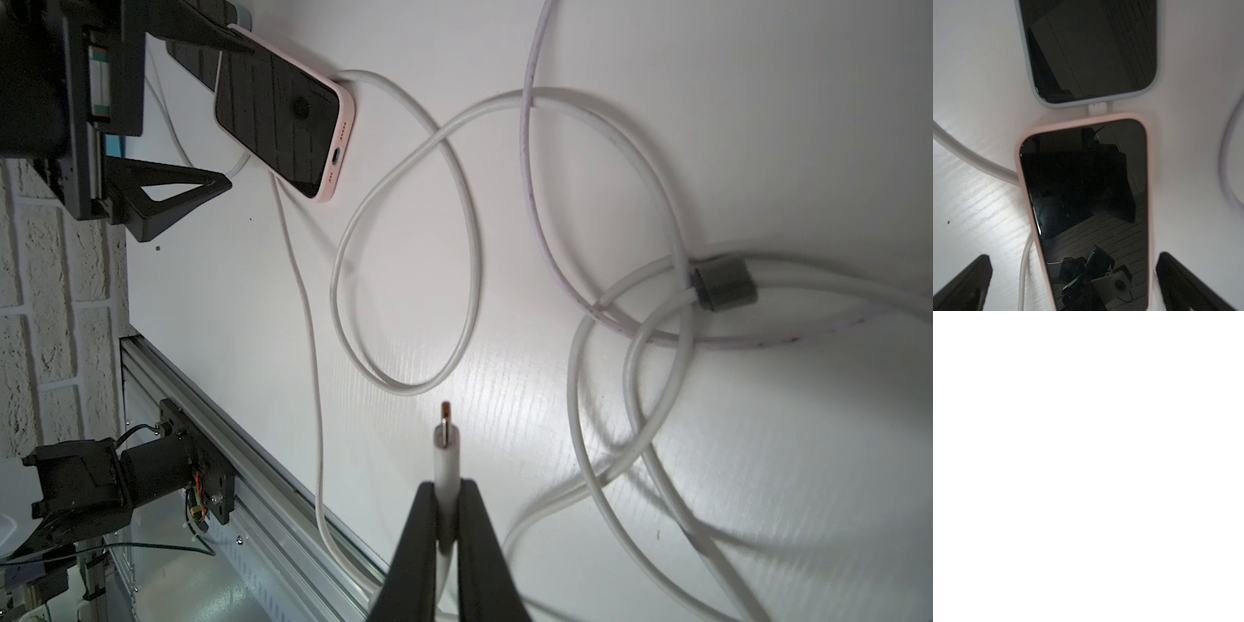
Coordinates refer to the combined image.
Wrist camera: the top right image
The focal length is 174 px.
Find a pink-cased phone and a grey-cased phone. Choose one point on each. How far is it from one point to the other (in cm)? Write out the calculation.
Pink-cased phone: pixel (1084, 193), depth ≈ 11.2 cm
Grey-cased phone: pixel (1092, 51), depth ≈ 9.6 cm
Offset in the image plane ≈ 7.7 cm
Depth offset = 11.2 - 9.6 = 1.6 cm
Total distance = √(offset in the image plane² + depth offset²) = √(7.7² + 1.6²) = 7.9 cm
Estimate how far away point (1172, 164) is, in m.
0.127
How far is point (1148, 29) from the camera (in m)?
0.096
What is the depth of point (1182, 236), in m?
0.143
